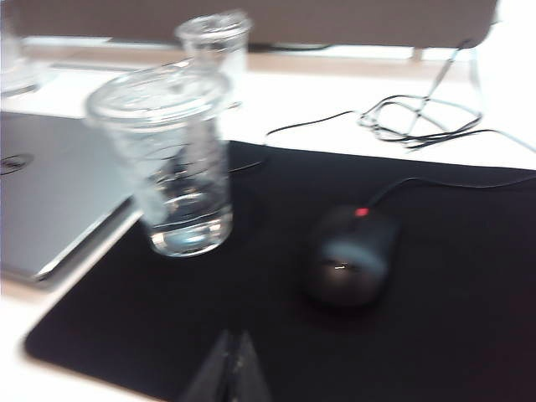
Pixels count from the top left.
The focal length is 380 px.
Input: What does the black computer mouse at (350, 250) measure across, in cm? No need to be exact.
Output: 6
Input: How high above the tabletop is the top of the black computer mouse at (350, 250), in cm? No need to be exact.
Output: 3
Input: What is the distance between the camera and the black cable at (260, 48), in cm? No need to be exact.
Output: 75
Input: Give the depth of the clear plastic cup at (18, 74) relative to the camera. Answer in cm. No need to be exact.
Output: 62
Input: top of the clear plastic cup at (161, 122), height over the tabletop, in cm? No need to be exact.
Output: 13
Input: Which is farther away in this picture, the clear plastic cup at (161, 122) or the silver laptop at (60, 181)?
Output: silver laptop
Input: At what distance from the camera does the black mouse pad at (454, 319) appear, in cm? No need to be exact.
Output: 24
